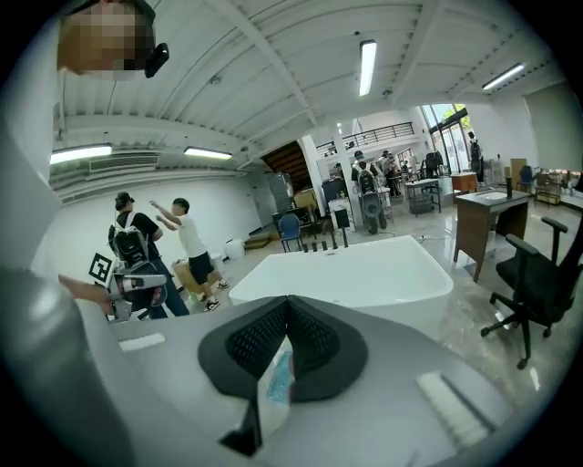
Do you have the tub in sight?
yes

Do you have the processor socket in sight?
no

